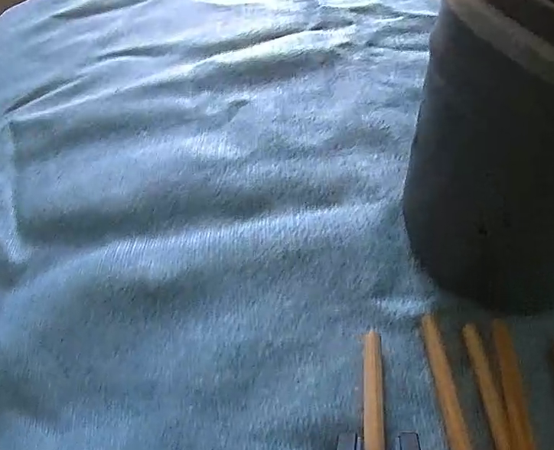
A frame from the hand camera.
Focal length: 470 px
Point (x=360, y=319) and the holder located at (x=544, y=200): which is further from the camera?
Point (x=360, y=319), by depth.

